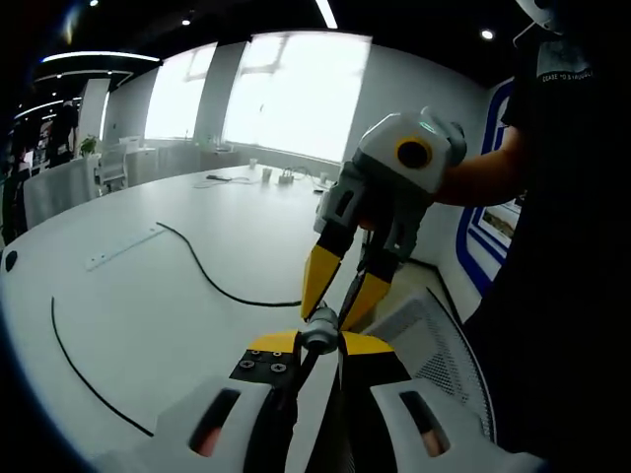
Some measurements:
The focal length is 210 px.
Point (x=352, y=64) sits 1.9 m from the camera.
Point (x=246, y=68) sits 2.2 m from the camera.
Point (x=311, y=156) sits 2.5 m from the camera.
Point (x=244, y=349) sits 0.3 m from the camera.
